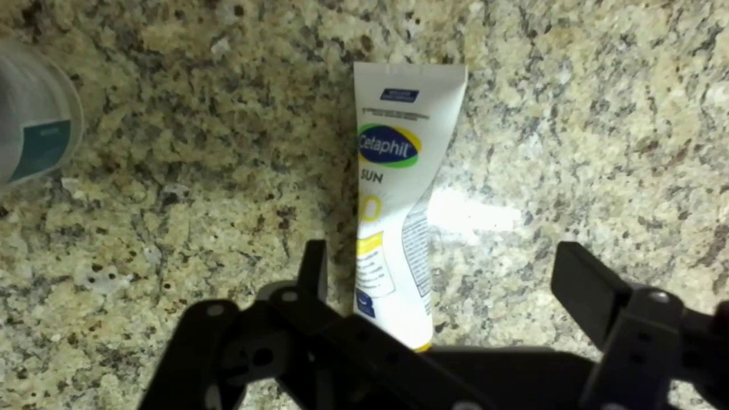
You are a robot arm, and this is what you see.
Distance from camera to pixel [43, 44]: does it exceed 100 millimeters? Yes or no?
=> Yes.
Tell me the distance between pixel [551, 88] and pixel [85, 262].
=> 249 millimeters.
More than 290 millimeters between the camera and pixel [551, 88]? Yes or no?
=> No.
Depth estimate for pixel [85, 262], please.
=> 205 millimeters.
Estimate the camera's range to pixel [580, 98].
=> 219 millimeters.
